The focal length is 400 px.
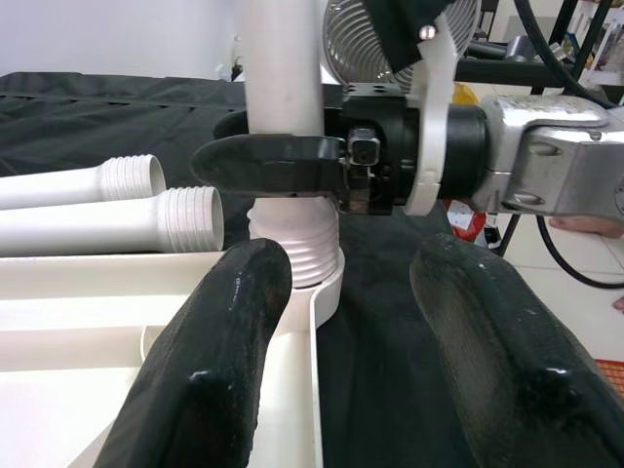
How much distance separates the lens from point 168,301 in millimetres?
246

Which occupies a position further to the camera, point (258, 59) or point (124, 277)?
point (124, 277)

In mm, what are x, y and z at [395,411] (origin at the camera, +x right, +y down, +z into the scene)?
(38, 87, 192)

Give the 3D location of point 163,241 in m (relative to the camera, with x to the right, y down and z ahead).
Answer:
(-0.108, 0.005, 0.274)

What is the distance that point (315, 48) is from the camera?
0.612 feet

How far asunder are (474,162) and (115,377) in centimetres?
21.1

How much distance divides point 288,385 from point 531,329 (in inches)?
6.34

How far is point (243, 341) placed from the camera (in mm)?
63

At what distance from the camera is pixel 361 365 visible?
0.21 metres

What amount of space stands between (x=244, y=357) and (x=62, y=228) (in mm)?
267

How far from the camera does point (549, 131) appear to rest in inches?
6.86

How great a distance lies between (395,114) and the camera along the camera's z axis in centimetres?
17.8

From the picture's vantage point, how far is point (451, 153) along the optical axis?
183 mm

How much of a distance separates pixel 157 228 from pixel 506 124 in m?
0.23

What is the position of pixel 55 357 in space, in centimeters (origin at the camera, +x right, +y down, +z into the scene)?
(-14.0, 6.6, 20.6)

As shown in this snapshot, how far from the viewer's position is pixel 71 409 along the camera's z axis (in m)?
0.19

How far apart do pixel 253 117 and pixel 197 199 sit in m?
0.10

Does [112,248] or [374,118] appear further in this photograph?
[112,248]

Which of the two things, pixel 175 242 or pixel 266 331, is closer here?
pixel 266 331

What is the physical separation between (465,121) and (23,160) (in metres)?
0.42

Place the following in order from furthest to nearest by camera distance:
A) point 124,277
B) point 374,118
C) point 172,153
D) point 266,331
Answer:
point 172,153 → point 124,277 → point 374,118 → point 266,331

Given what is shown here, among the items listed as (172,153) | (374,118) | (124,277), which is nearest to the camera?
(374,118)

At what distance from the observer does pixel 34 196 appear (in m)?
0.31
